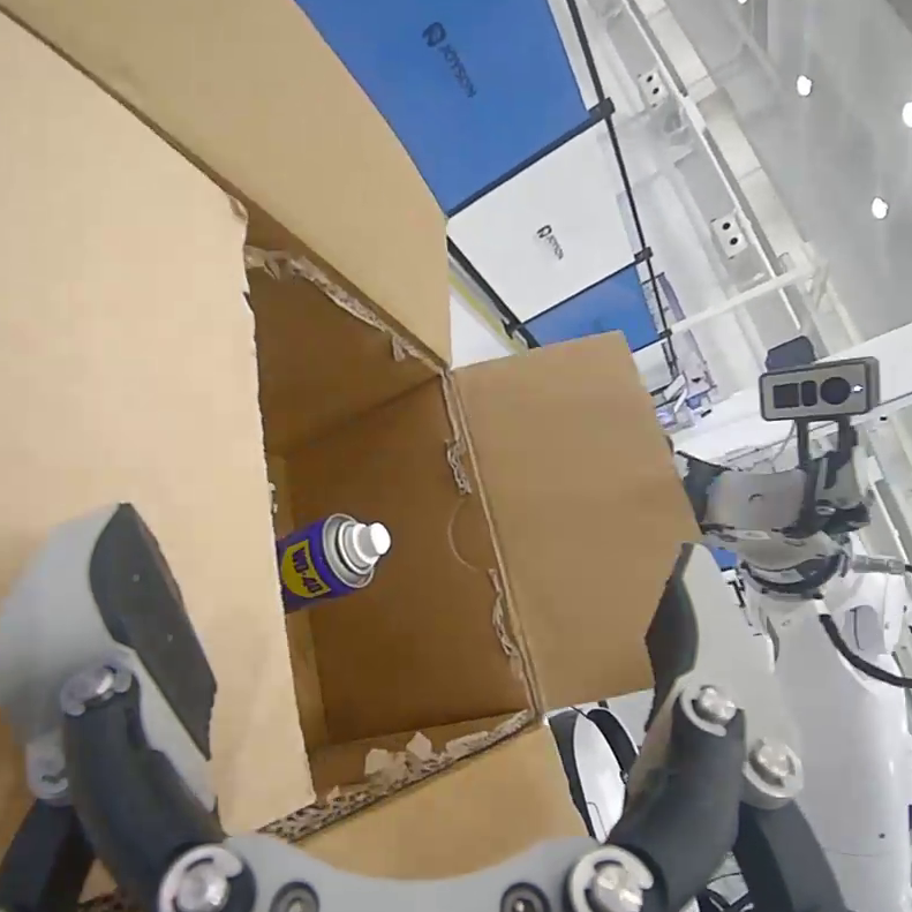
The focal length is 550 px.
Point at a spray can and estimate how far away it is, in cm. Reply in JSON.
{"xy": [333, 567], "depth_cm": 30.0}
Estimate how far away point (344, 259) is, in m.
0.277
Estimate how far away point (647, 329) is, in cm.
456.0
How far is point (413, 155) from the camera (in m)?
2.565
